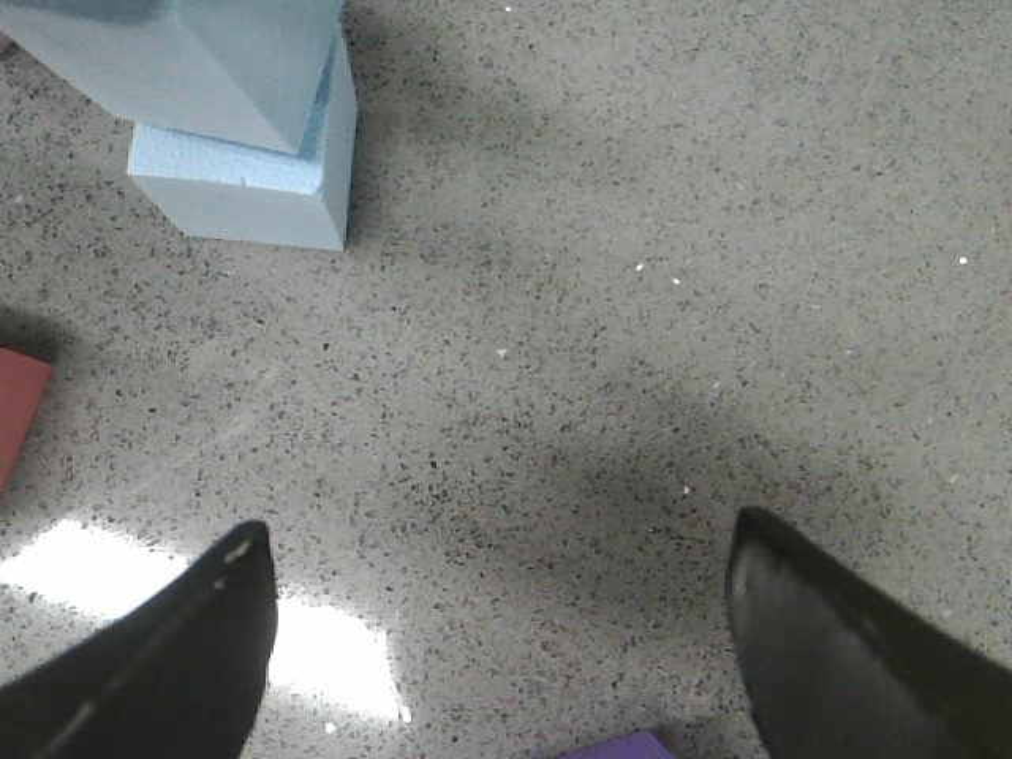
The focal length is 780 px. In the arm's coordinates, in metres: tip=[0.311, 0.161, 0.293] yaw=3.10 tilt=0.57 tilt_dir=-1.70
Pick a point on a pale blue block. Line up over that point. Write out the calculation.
Pale blue block: pixel (223, 190)
Spot straight below the gripper: (493, 544)
Gap right in the picture ~ -0.085 m
Gap up in the picture ~ 0.112 m
Picture right, in the arm's axes = (cos(yaw), sin(yaw)) = (cos(3.10), sin(3.10)) = (-0.999, 0.042)
Picture up, in the arm's axes = (-sin(yaw), cos(yaw)) = (-0.042, -0.999)
Move = gap right * picture right + gap up * picture up = -0.085 * (-0.999, 0.042) + 0.112 * (-0.042, -0.999) = (0.080, -0.115) m
New position = tip + move = (0.311, 0.161) + (0.080, -0.115) = (0.391, 0.046) m
Distance to move = sqrt(0.080**2 + (-0.115)**2) = 0.140 m
Lined up already (within 0.02 m)? 0.140 >= 0.02, so no
